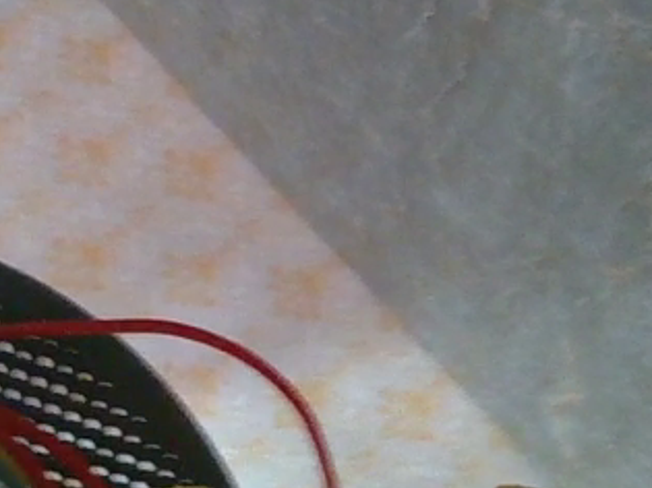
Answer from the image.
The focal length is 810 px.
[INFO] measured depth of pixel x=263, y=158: 61.4 cm
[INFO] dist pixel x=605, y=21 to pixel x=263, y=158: 41.1 cm
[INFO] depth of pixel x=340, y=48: 36.9 cm
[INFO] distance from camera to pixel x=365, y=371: 70.9 cm
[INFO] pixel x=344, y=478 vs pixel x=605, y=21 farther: Pixel x=344, y=478
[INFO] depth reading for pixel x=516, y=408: 55.4 cm
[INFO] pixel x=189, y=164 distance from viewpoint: 72.7 cm
